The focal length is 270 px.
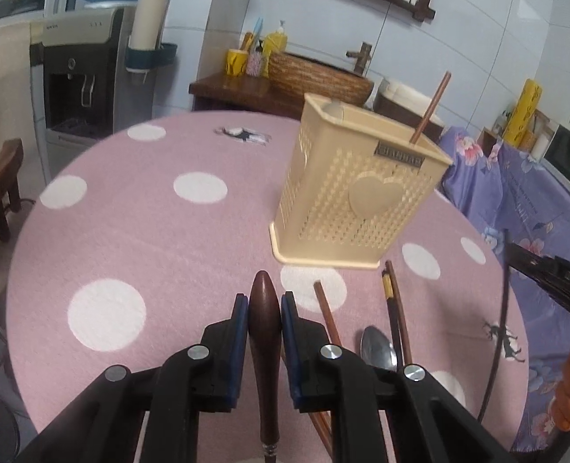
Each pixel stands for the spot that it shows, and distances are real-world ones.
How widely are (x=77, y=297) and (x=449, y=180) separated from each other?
0.964 metres

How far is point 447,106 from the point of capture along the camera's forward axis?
105.2cm

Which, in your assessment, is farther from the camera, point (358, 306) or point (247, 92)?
point (247, 92)

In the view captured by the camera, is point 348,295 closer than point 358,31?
Yes

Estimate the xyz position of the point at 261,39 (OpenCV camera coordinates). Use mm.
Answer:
(-87, -846, 979)

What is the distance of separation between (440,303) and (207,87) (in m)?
0.822

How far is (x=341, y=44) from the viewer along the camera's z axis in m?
0.967

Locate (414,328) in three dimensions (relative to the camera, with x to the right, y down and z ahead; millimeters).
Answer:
(142, 104, 259)

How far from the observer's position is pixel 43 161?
26.63 inches

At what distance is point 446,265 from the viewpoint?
36.5 centimetres

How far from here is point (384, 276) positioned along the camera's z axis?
0.302 meters

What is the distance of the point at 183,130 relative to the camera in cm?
44.7

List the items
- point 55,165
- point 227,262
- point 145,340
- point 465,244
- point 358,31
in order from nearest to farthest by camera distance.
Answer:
point 145,340 → point 227,262 → point 465,244 → point 55,165 → point 358,31

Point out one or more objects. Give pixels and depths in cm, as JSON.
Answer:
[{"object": "cream utensil basket", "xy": [353, 209], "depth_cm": 24.0}]

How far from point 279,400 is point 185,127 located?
0.466 meters

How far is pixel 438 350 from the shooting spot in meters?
0.242

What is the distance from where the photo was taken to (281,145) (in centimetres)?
49.8

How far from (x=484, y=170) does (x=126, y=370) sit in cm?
105.0
